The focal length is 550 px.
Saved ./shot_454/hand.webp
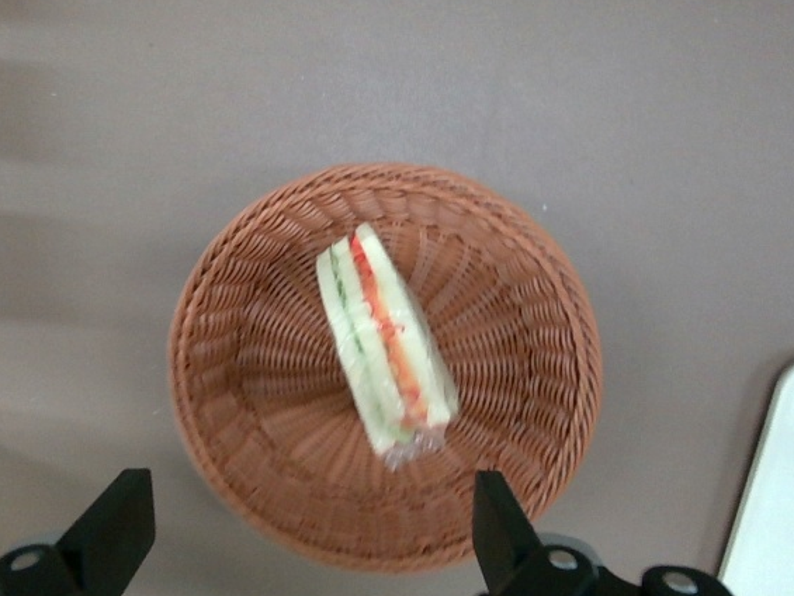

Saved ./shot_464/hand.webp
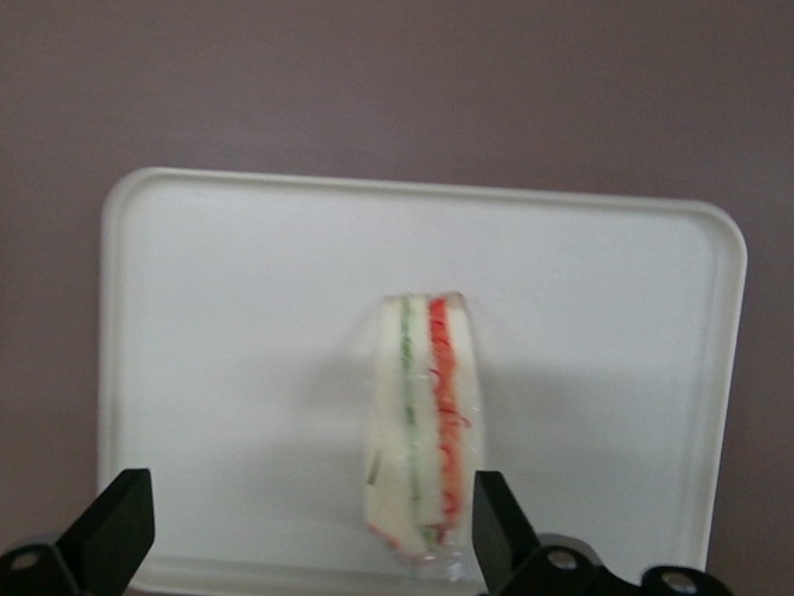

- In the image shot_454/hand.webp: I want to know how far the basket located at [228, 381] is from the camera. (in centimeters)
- The camera is 41.4cm from the basket located at [228, 381].
